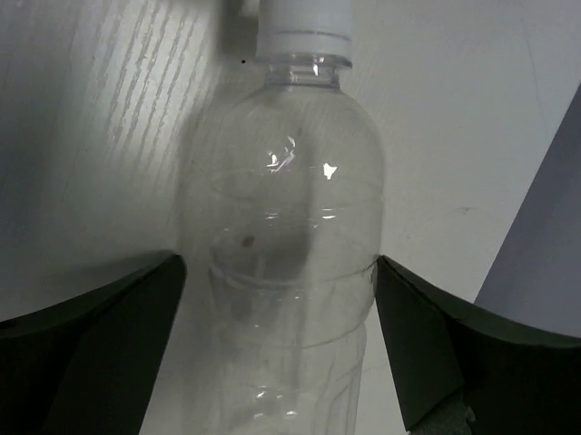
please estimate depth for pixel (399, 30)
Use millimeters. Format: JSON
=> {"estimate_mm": 169}
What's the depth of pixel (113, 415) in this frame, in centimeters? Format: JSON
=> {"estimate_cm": 9.4}
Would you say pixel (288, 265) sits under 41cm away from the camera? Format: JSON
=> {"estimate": true}
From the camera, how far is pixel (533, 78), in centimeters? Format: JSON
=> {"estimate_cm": 23.4}
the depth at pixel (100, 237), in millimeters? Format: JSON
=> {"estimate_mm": 130}
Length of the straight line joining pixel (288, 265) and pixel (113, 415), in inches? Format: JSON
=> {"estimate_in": 3.7}
